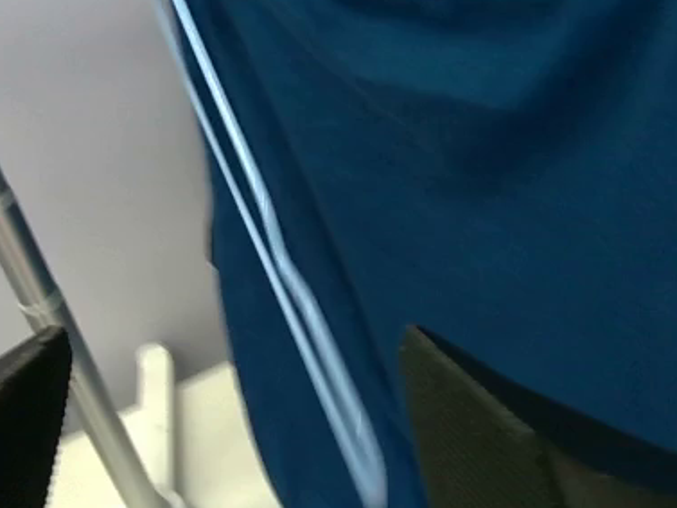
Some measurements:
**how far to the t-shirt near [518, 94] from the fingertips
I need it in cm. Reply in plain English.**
From the fingertips, the distance to the t-shirt near [518, 94] comes to 14.6 cm.

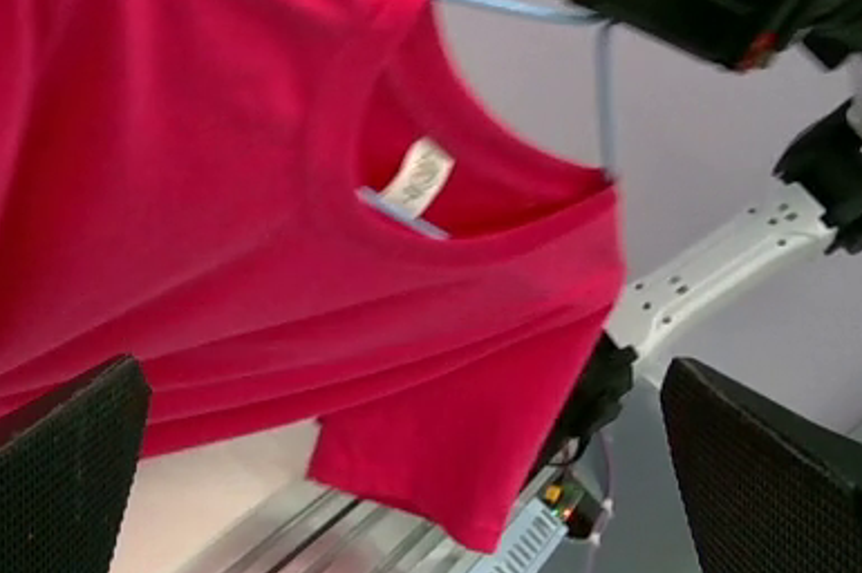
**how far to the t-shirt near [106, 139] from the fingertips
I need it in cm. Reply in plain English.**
From the fingertips, the distance to the t-shirt near [106, 139] comes to 18.1 cm.

